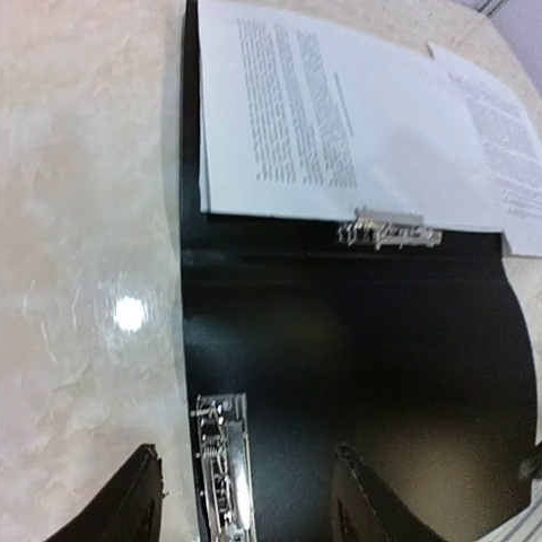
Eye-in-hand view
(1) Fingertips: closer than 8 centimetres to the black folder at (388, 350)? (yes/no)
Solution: No.
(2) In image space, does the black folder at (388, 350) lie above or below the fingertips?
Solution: Above.
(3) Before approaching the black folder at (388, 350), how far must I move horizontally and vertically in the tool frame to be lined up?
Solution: Right 10.2 centimetres, then down 7.6 centimetres.
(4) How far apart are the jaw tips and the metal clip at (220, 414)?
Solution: About 12.4 centimetres.
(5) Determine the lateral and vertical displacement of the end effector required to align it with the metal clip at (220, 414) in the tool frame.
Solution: Left 1.4 centimetres, then down 8.1 centimetres.
